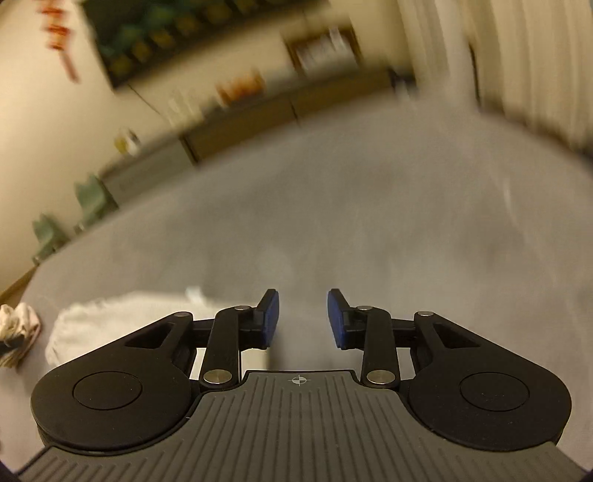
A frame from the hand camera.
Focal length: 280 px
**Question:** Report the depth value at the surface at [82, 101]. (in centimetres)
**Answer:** Approximately 130.1 cm.

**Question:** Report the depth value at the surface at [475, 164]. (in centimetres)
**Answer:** Approximately 29.4 cm.

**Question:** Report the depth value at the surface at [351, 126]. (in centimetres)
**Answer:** Approximately 48.6 cm.

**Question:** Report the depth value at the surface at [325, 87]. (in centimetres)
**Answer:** Approximately 123.3 cm.

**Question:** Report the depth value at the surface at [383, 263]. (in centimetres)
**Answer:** Approximately 23.6 cm.

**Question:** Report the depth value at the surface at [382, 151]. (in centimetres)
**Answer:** Approximately 38.1 cm.

